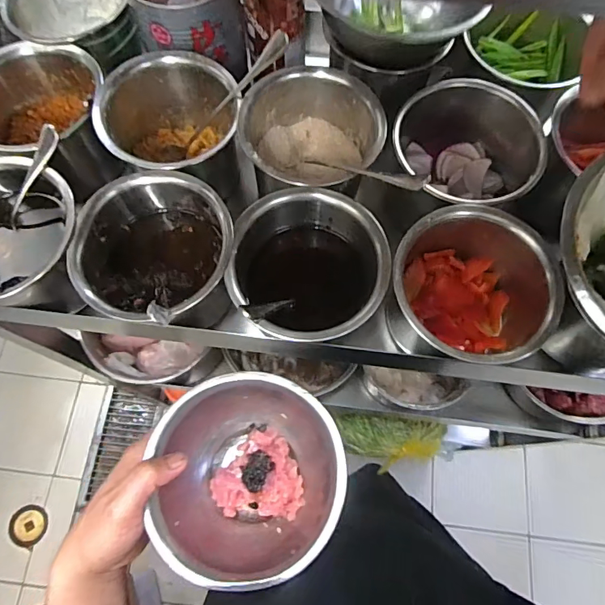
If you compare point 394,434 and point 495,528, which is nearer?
point 394,434

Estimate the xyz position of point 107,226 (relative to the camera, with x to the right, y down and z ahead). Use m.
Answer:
(-0.152, -0.059, 0.352)

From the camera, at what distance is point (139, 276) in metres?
0.359

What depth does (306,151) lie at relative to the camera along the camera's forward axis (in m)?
0.423

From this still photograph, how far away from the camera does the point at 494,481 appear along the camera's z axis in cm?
144.2

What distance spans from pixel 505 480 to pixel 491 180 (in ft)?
4.283

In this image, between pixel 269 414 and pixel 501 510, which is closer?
pixel 269 414

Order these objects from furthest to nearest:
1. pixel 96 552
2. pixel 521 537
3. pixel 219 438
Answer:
pixel 521 537
pixel 219 438
pixel 96 552

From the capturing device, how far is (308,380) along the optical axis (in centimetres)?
66.8

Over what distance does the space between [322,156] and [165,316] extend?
22.1cm

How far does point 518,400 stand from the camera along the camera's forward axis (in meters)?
0.693

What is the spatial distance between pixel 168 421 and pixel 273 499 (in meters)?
0.106

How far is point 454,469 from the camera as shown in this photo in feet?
4.798

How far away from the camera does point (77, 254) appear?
1.085 feet

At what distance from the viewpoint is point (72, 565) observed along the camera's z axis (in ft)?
1.067

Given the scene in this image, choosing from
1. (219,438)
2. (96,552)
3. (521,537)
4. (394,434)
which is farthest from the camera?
(521,537)

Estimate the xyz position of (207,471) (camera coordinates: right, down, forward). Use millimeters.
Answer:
(-82, 147, 393)

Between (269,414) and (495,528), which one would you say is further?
(495,528)

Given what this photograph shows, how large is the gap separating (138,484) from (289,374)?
36.4 centimetres

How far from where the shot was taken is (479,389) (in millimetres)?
710

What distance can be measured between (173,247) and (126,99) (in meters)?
0.134

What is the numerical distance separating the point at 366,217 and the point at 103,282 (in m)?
0.208

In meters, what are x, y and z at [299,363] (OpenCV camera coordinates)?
(-0.005, 0.091, 0.678)
